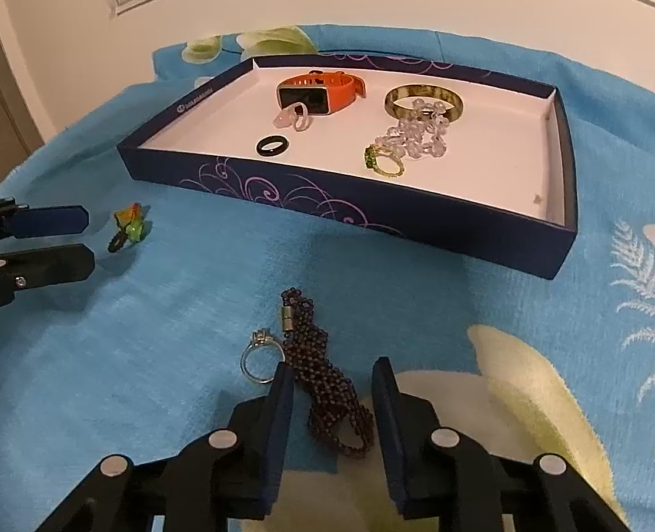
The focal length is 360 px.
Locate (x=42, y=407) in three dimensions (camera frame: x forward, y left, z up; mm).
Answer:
(126, 142, -68)

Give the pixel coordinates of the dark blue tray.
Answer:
[560,205]

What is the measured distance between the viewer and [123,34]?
504mm

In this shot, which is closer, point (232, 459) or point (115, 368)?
point (232, 459)

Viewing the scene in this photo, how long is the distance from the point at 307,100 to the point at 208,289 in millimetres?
173

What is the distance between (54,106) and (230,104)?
3.407 ft

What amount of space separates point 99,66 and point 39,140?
0.619 m

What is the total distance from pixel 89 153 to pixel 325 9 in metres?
0.303

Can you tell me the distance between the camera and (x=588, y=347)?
117 millimetres

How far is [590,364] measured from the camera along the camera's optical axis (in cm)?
11.2

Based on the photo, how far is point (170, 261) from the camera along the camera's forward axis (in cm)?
18.1

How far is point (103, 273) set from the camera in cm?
18.3

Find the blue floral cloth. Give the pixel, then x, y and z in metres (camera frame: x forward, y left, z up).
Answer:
(187, 323), at (0.152, 0.063, -0.025)

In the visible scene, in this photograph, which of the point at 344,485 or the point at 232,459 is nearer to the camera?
the point at 232,459

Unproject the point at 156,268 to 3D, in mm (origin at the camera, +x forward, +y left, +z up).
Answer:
(179, 92, -1)

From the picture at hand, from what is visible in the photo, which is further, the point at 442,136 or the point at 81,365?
the point at 442,136

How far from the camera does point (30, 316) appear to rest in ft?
0.549

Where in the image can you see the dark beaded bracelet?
[327, 388]

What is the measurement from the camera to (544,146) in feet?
0.698

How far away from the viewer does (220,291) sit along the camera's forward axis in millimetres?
162
